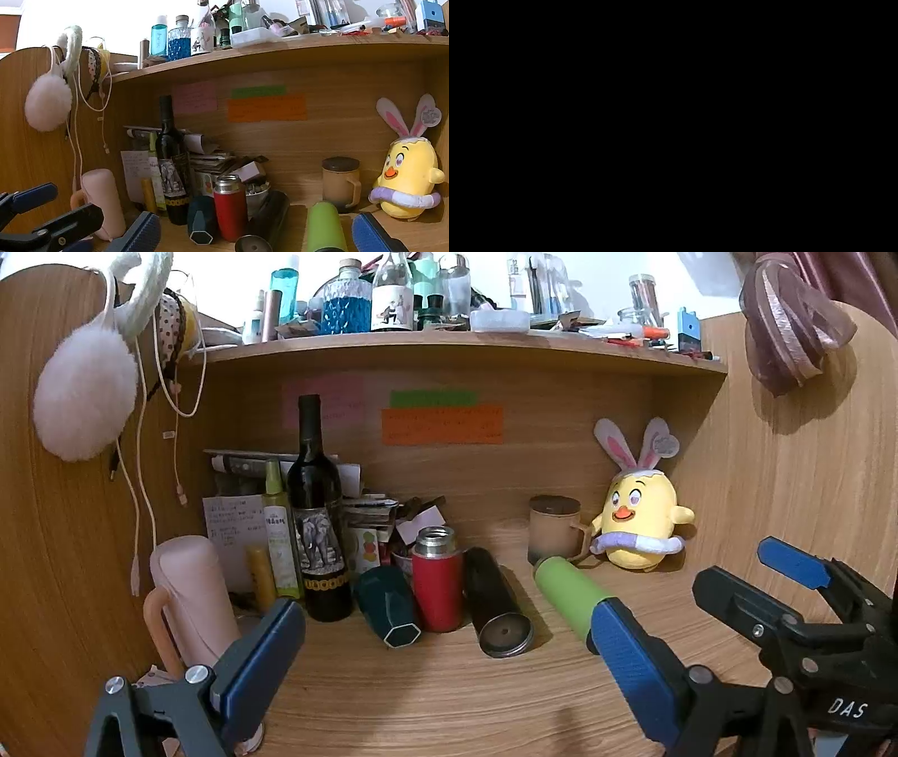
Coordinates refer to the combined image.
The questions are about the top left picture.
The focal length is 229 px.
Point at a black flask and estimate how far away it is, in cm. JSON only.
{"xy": [265, 233], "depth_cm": 35.5}
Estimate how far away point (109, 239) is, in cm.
39.7
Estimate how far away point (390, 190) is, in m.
0.387
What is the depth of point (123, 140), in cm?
54.7
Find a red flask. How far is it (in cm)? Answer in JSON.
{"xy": [230, 208], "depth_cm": 40.8}
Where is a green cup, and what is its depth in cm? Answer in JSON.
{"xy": [324, 242], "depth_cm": 29.6}
